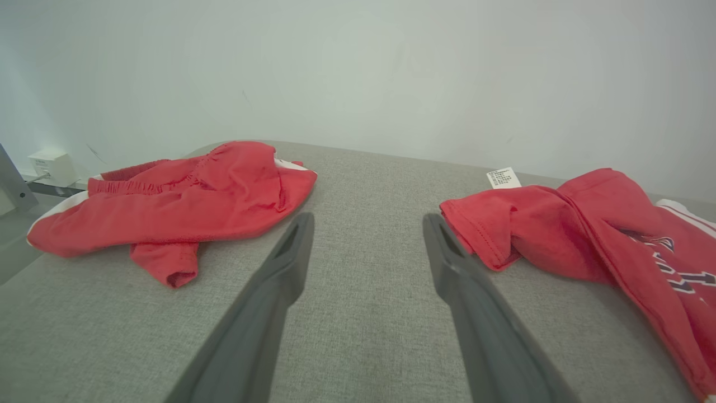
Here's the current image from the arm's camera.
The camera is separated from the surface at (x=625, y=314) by 20.4 cm.
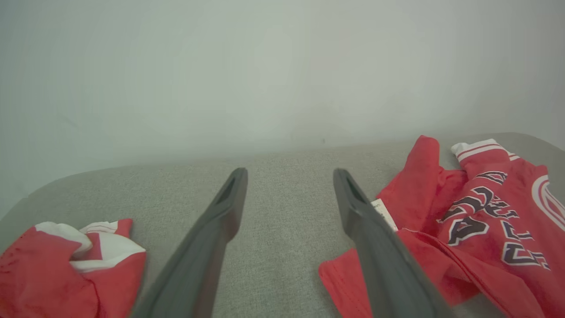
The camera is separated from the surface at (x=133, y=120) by 43.2 cm.
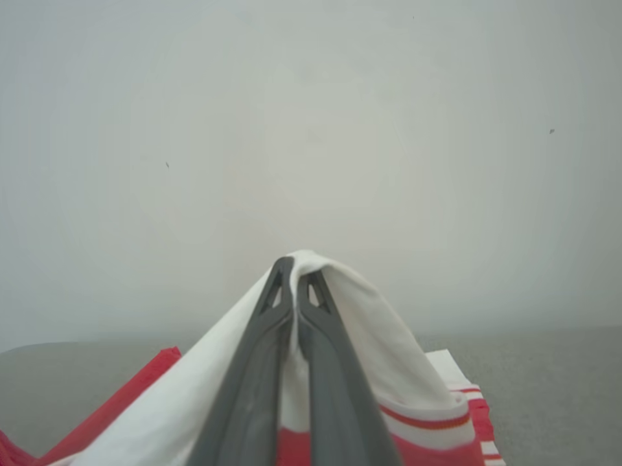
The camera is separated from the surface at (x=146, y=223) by 58.4 cm.
